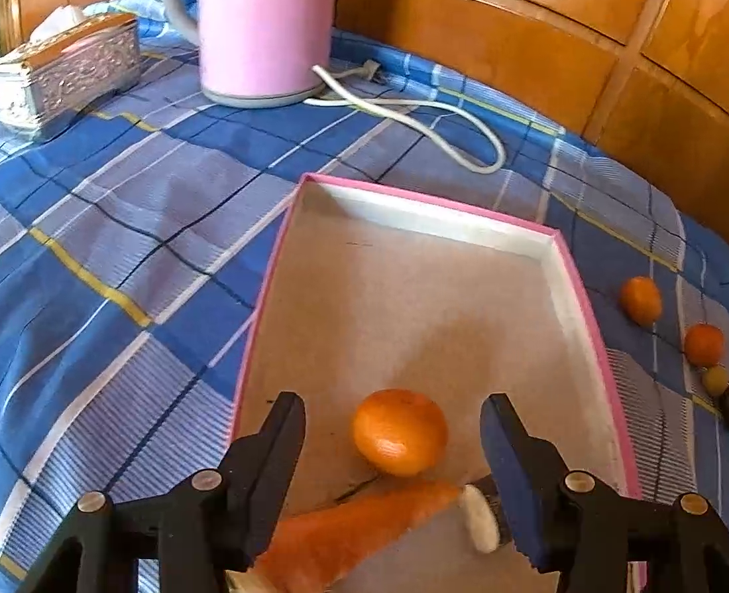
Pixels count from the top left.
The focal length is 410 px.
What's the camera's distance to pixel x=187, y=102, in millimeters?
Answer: 367 millimeters
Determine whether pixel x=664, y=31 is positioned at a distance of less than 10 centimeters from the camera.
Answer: no
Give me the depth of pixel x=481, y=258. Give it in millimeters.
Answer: 272 millimeters
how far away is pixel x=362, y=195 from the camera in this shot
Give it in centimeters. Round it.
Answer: 26 centimeters
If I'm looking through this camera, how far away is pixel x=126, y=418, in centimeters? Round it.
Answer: 16 centimeters
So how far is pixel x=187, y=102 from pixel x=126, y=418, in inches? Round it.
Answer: 13 inches
